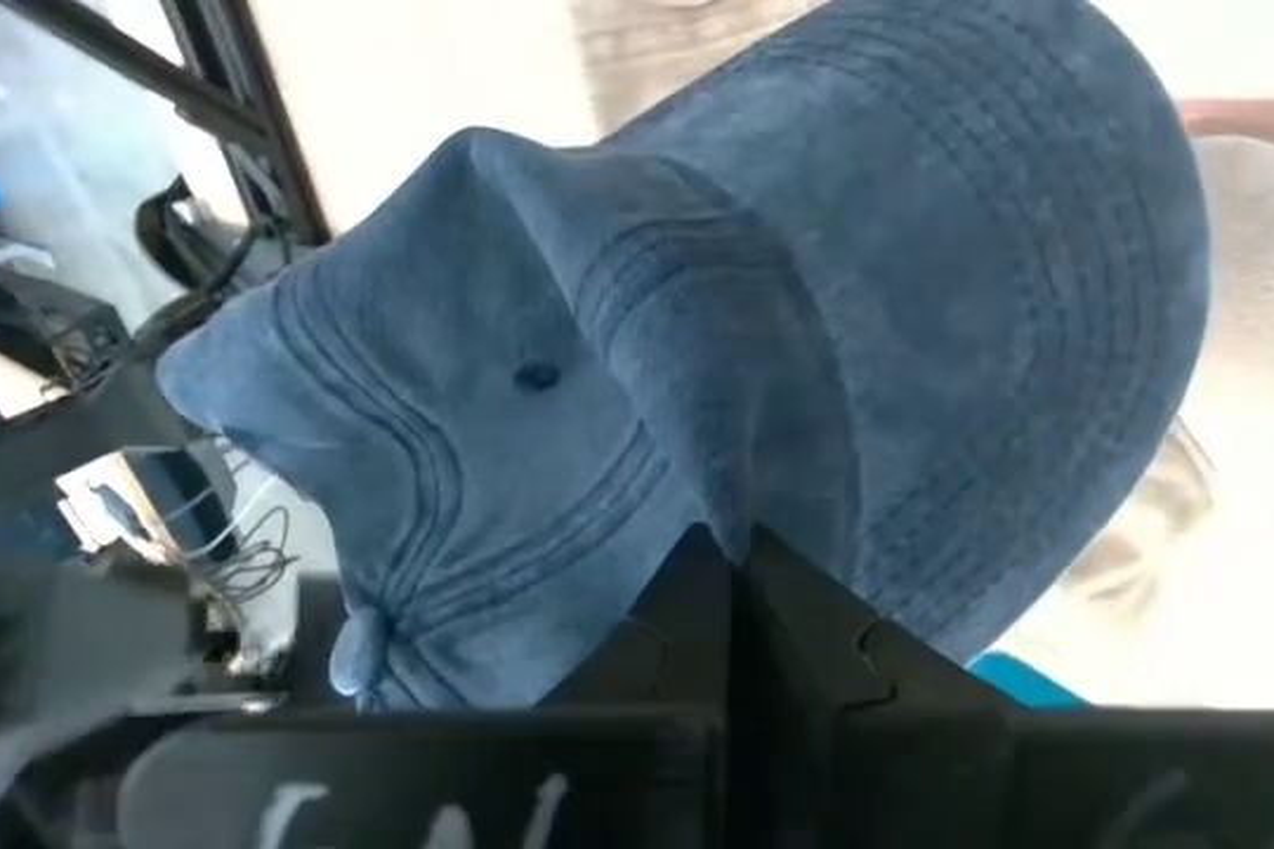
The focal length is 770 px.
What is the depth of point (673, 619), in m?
0.075
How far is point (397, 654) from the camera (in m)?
0.122
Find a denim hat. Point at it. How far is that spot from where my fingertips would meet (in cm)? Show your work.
Where the fingertips would meet: pixel (732, 565), depth ≈ 11.0 cm
Denim hat: pixel (810, 314), depth ≈ 12.1 cm
Forward = object depth − fingertip depth = 12.1 − 11.0 = 1.1 cm
Right of the fingertips ≈ 1.3 cm
Down from the fingertips ≈ -3.8 cm
Straight-line distance = √(forward² + right² + down²) = √(1.1² + 1.3² + (-3.8)²) = 4.2 cm
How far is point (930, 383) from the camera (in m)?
0.131
